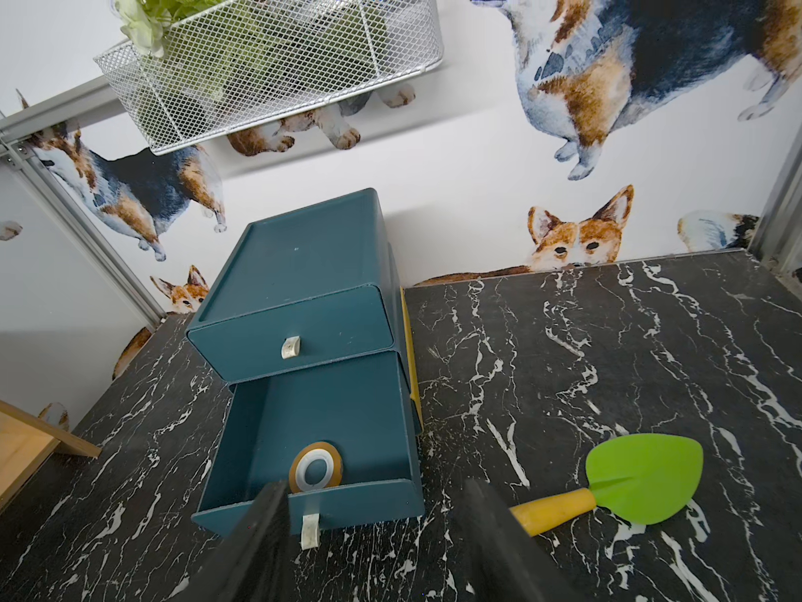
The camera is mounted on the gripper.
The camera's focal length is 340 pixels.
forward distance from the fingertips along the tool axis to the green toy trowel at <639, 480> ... 15.5cm
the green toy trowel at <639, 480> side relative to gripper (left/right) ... right
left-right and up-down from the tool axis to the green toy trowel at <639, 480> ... 24.6cm right, 19.2cm down
